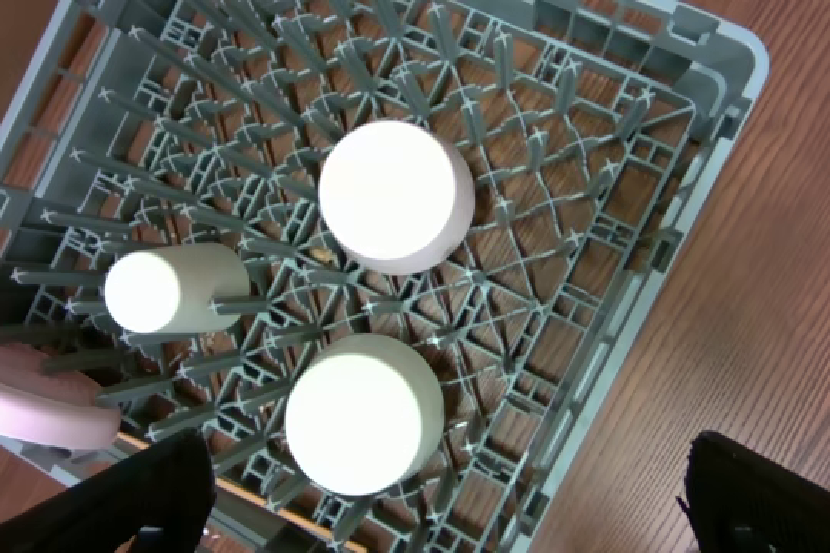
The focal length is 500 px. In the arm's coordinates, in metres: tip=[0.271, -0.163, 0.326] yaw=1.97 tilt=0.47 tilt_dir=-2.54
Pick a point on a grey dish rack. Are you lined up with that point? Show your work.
Grey dish rack: pixel (572, 85)
Going straight down, the gripper lands at: (488, 327)
Gap right in the picture ≈ 0.061 m
Gap up in the picture ≈ 0.181 m
Picture right, in the arm's axes = (cos(yaw), sin(yaw)) = (cos(1.97), sin(1.97)) = (-0.389, 0.921)
Picture up, in the arm's axes = (-sin(yaw), cos(yaw)) = (-0.921, -0.389)
Move = gap right · picture right + gap up · picture up = 0.061 · (-0.389, 0.921) + 0.181 · (-0.921, -0.389) = (-0.190, -0.014) m
Goal = tip + move = (0.271, -0.163) + (-0.190, -0.014) = (0.081, -0.177) m
Length of the move = √((-0.190)² + (-0.014)²) = 0.191 m
Lined up (within 0.02 m)? 0.191 ≥ 0.02, so no
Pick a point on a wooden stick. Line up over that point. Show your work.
Wooden stick: pixel (248, 496)
Going straight down, the gripper lands at: (488, 327)
Gap right in the picture ≈ -0.200 m
Gap up in the picture ≈ -0.144 m
Picture right, in the arm's axes = (cos(yaw), sin(yaw)) = (cos(1.97), sin(1.97)) = (-0.389, 0.921)
Picture up, in the arm's axes = (-sin(yaw), cos(yaw)) = (-0.921, -0.389)
Move = gap right · picture right + gap up · picture up = -0.200 · (-0.389, 0.921) + (-0.144) · (-0.921, -0.389) = (0.210, -0.128) m
Goal = tip + move = (0.271, -0.163) + (0.210, -0.128) = (0.481, -0.291) m
Length of the move = √(0.210² + (-0.128)²) = 0.246 m
Already lined up (within 0.02 m)? 0.246 ≥ 0.02, so no
